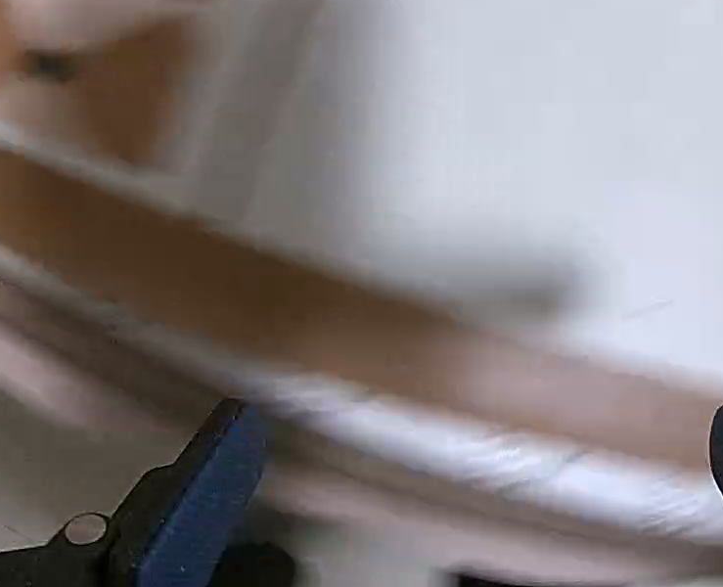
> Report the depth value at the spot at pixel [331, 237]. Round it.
21 cm
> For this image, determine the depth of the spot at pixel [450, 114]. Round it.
20 cm
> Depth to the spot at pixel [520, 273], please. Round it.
21 cm
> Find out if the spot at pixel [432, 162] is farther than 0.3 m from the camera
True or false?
False
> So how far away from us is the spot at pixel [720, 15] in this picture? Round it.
20 cm
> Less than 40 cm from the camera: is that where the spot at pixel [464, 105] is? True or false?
True
